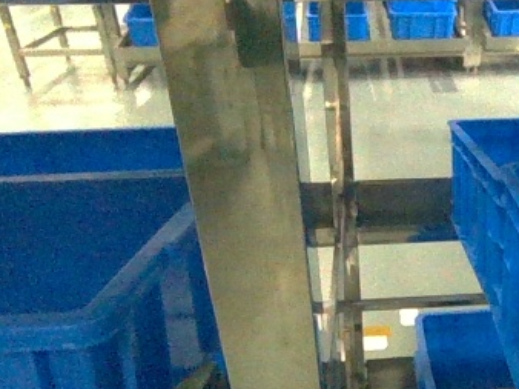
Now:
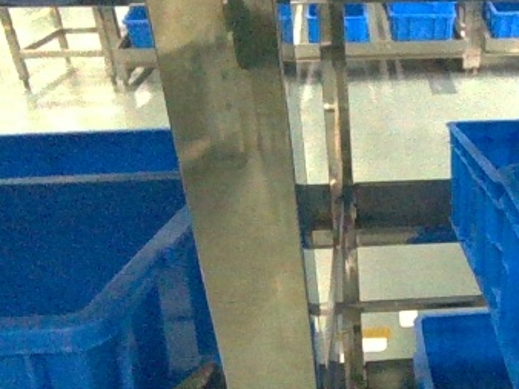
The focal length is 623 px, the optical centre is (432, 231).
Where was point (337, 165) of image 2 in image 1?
[338, 163]
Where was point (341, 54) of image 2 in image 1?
[342, 53]
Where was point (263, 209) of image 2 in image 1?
[267, 207]
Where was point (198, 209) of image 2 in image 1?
[202, 207]
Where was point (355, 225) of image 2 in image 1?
[356, 223]
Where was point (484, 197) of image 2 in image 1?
[485, 195]
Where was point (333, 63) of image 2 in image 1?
[335, 62]
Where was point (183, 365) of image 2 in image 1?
[185, 363]
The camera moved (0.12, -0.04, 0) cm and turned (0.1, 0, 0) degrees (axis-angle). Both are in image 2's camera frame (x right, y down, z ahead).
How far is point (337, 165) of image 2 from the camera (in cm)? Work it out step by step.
Same point in image 1: (338, 163)
Lens distortion: small
With the camera's turn undone = (338, 163) rotated by (-0.1, 0, 0) degrees = (338, 164)
Shift in x = 338 − 337 = 1 px, too small to triangulate
Depth by eye ≈ 99.3 cm
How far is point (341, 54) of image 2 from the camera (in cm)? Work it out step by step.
Same point in image 1: (342, 53)
Lens distortion: small
With the camera's turn undone = (342, 53) rotated by (-0.1, 0, 0) degrees = (342, 54)
Shift in x = 342 − 341 = 1 px, too small to triangulate
Depth by eye ≈ 93.1 cm
